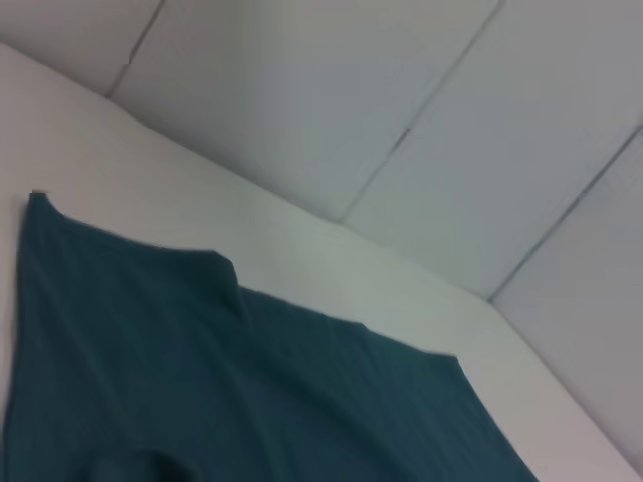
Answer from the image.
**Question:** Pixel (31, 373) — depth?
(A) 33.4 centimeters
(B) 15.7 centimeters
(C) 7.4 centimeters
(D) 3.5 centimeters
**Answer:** (A) 33.4 centimeters

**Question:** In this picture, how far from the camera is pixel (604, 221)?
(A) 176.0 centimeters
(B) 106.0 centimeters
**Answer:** (B) 106.0 centimeters

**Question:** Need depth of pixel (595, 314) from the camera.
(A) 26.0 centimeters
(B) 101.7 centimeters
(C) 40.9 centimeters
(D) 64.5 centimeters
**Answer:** (B) 101.7 centimeters

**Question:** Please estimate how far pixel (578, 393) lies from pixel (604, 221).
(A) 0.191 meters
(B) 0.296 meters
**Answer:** (B) 0.296 meters

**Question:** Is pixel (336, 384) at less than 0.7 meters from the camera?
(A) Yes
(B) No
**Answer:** (A) Yes

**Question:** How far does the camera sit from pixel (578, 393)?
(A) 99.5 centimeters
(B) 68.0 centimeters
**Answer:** (A) 99.5 centimeters

